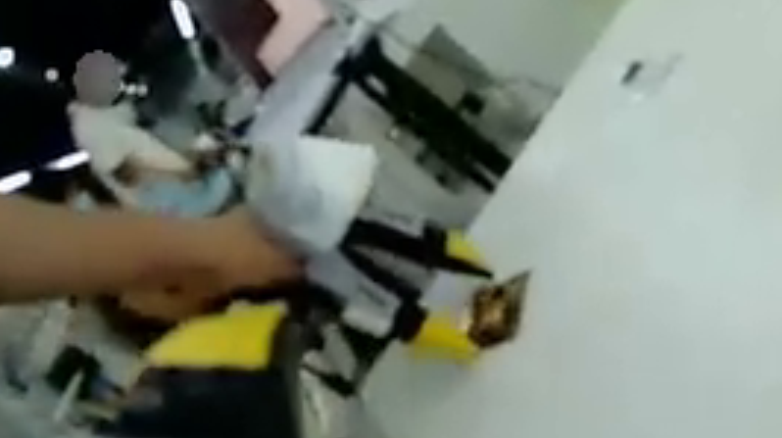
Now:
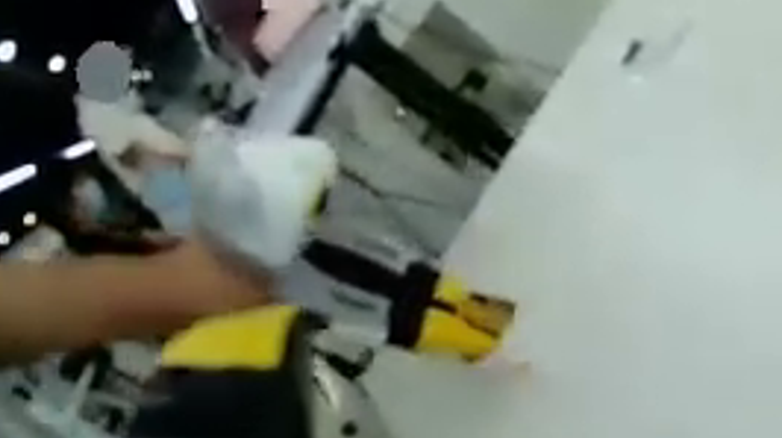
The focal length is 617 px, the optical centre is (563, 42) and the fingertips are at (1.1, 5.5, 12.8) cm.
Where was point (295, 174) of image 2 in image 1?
[343, 166]
